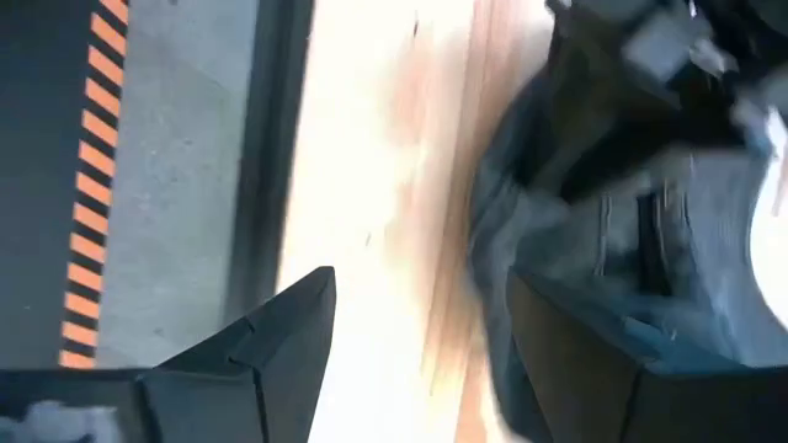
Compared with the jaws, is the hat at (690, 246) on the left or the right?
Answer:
Right.
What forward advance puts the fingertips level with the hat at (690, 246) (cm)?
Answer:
About 10 centimetres.
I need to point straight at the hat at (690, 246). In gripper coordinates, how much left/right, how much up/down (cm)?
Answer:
15 centimetres to the right, 3 centimetres down.
